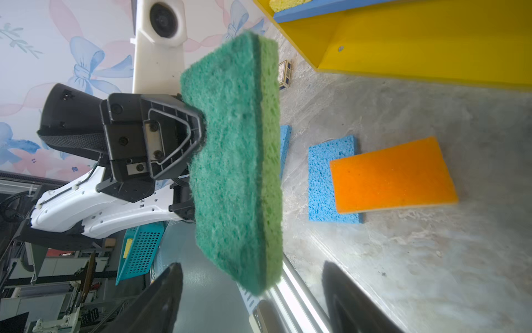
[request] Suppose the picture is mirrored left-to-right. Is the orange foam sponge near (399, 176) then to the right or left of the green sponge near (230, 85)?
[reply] left
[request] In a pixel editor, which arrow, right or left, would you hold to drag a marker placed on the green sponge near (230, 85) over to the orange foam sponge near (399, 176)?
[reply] right
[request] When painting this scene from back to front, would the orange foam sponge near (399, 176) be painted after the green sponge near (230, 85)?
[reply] no
